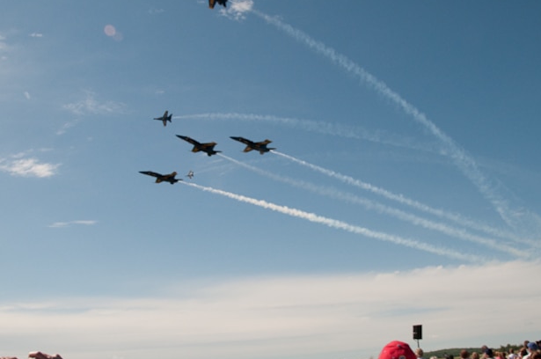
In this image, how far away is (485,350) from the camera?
53.2 ft

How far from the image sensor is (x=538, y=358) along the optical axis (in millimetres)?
7373

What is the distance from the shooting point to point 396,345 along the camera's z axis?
13.3ft

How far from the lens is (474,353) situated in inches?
631

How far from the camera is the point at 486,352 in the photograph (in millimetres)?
16109
